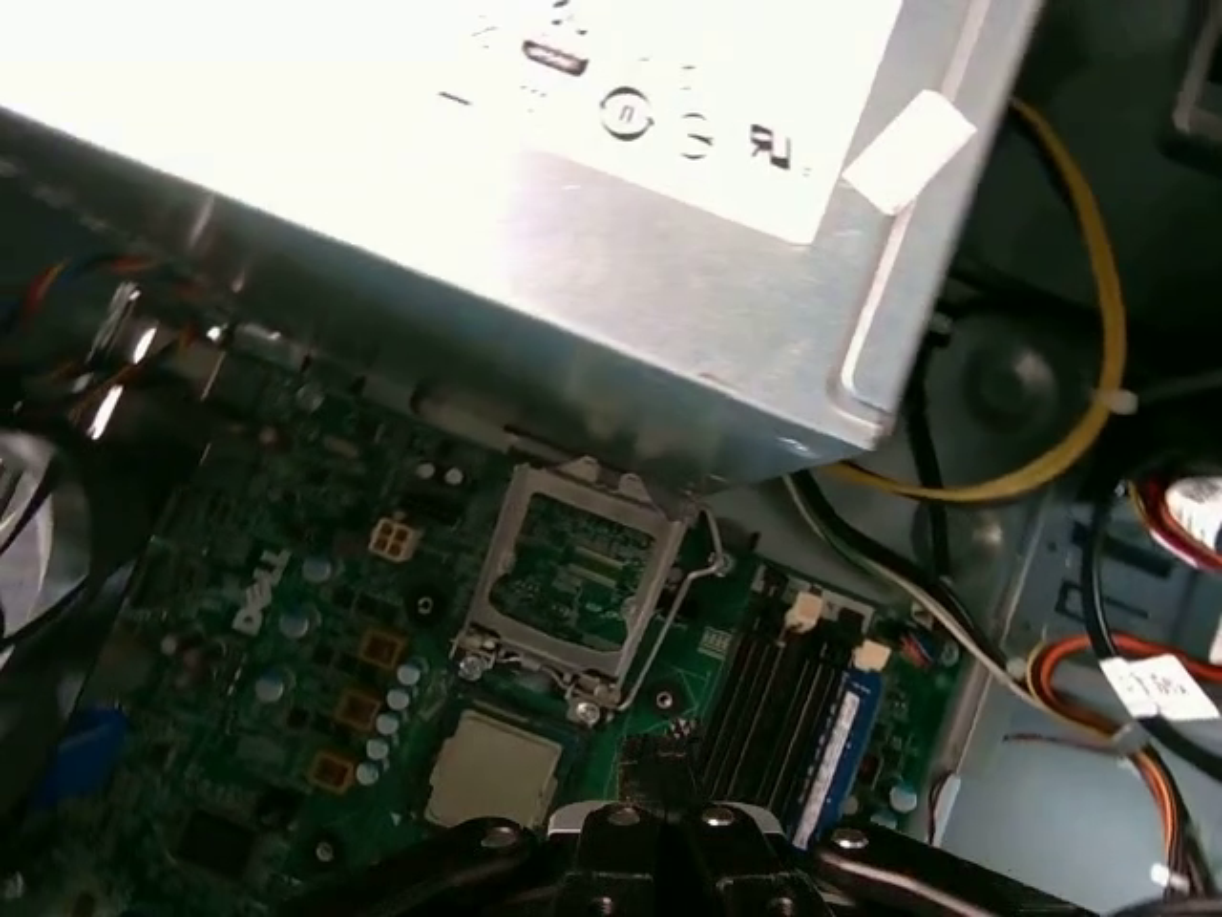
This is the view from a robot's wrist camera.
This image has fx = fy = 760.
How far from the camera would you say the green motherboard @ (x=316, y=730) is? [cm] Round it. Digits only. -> 22
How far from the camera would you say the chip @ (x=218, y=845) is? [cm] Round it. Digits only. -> 21
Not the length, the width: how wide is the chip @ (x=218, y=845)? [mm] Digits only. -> 21
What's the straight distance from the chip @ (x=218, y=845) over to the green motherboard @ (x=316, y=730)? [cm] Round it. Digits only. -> 4
